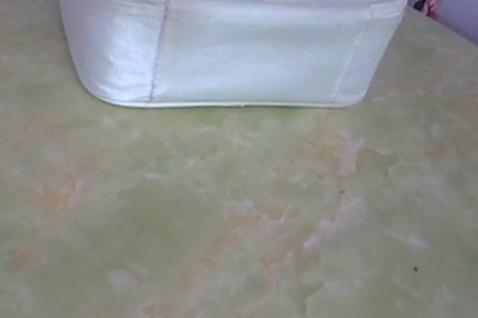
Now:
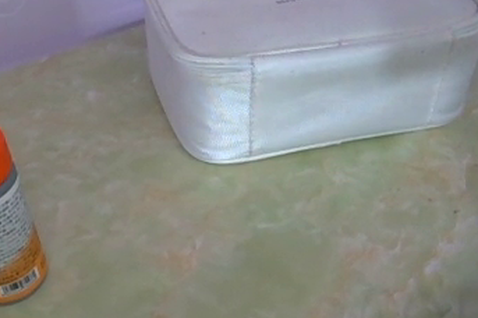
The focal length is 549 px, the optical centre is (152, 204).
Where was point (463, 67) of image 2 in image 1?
[373, 51]
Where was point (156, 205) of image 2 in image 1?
[40, 137]
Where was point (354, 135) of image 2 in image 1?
[258, 100]
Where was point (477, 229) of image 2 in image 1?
[359, 211]
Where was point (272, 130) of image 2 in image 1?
[177, 78]
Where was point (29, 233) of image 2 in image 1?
out of view
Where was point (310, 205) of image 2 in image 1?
[202, 163]
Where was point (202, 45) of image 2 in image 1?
out of view
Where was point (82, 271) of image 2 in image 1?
out of view
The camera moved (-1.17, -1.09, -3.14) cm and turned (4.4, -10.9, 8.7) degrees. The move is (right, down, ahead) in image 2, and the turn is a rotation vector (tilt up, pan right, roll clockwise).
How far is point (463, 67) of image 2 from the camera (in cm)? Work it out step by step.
In image 1: (373, 51)
Lens distortion: small
Without the rotation = (373, 51) rotated by (-4.4, 10.9, -8.7) degrees = (473, 41)
Shift in y = 41 − 67 = -26 px
Pixels from centre = 41 − 204 = -163 px
Depth = (focal length × move down − pixels from centre × move ahead) ÷ shift = (549 × (-1.09) − (-163) × (-3.14)) ÷ (-26) = (-598.41 − 511.82) ÷ (-26) = -1110.23 ÷ (-26) = 42.7 cm
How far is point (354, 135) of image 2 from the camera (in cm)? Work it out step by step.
In image 1: (258, 100)
Lens distortion: small
Without the rotation = (258, 100) rotated by (-4.4, 10.9, -8.7) degrees = (354, 115)
Shift in y = 115 − 135 = -20 px
Pixels from centre = 115 − 204 = -89 px
Depth = (focal length × move down − pixels from centre × move ahead) ÷ shift = (549 × (-1.09) − (-89) × (-3.14)) ÷ (-20) = (-598.41 − 279.46) ÷ (-20) = -877.87 ÷ (-20) = 43.9 cm
